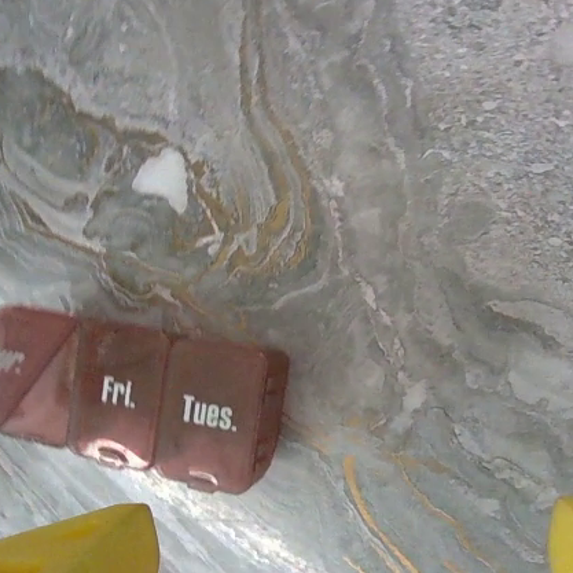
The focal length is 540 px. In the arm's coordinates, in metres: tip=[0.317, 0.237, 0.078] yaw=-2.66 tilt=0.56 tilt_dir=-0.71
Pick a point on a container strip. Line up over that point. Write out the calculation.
Container strip: pixel (111, 396)
Going straight down, the gripper lands at: (401, 461)
Offset right in the picture: about -0.077 m
Offset up in the picture: about 0.021 m
Picture right, in the arm's axes = (cos(yaw), sin(yaw)) = (cos(-2.66), sin(-2.66)) = (-0.886, -0.463)
Picture up, in the arm's axes = (-sin(yaw), cos(yaw)) = (0.463, -0.886)
Move = offset right * picture right + offset up * picture up = -0.077 * (-0.886, -0.463) + 0.021 * (0.463, -0.886) = (0.078, 0.017) m
Target = tip + move = (0.317, 0.237) + (0.078, 0.017) = (0.395, 0.254) m
Distance to move = sqrt(0.078^2 + 0.017^2) = 0.080 m
Already lined up (within 0.02 m)? 0.080 >= 0.02, so no
